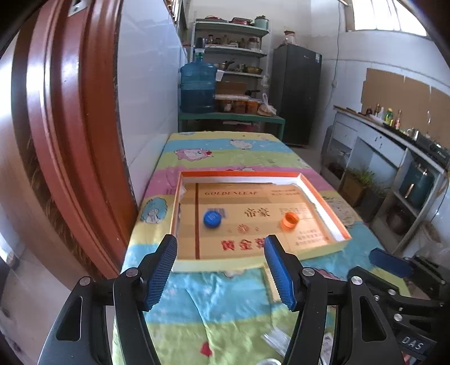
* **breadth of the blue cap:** 0.03 m
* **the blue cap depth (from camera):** 0.28 m
